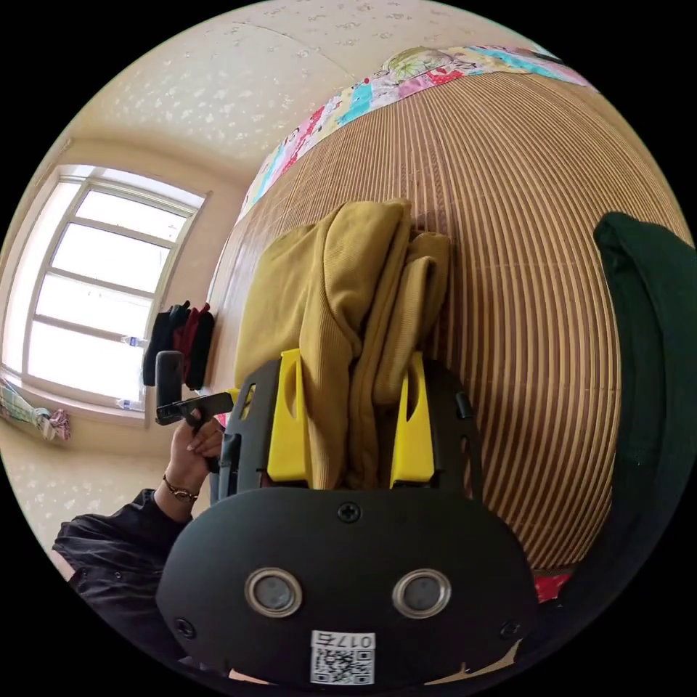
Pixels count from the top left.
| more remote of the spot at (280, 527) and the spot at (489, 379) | The spot at (489, 379) |
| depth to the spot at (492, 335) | 13 cm |
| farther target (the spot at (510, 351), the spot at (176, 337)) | The spot at (176, 337) |
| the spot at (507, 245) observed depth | 12 cm |
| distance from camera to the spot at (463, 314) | 15 cm |
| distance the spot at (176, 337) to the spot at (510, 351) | 91 cm |
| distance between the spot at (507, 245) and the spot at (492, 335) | 8 cm |
